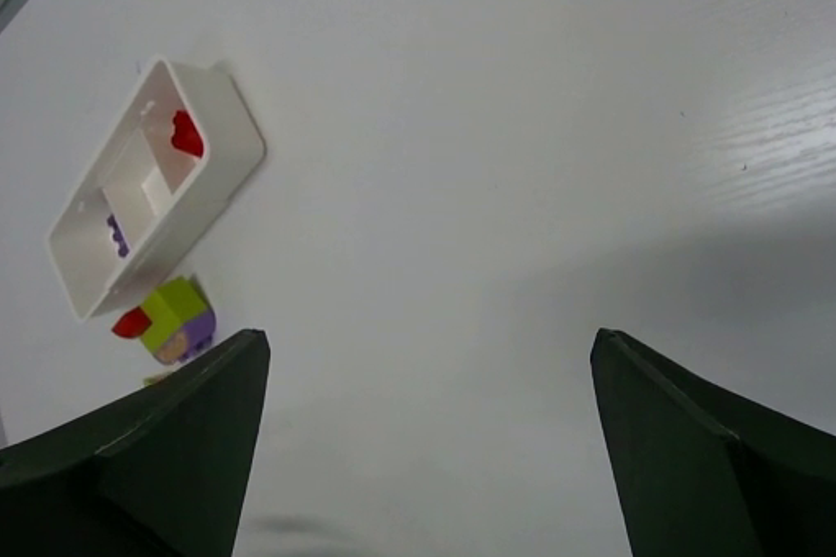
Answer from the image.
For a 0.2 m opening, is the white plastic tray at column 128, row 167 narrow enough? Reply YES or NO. YES
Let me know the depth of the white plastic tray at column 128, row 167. 57.4 cm or so.
